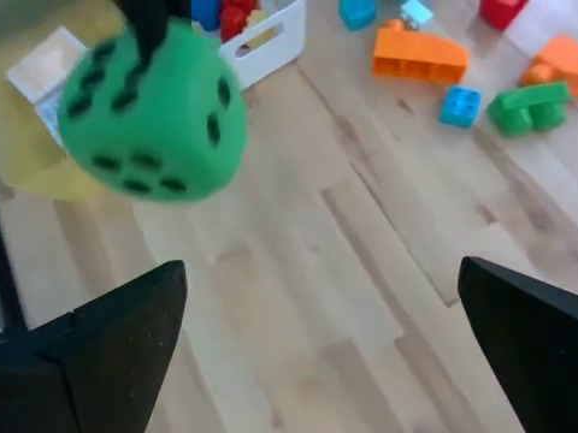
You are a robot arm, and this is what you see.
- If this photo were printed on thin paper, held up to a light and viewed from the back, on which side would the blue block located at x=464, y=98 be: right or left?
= left
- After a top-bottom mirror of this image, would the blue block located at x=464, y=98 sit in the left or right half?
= right
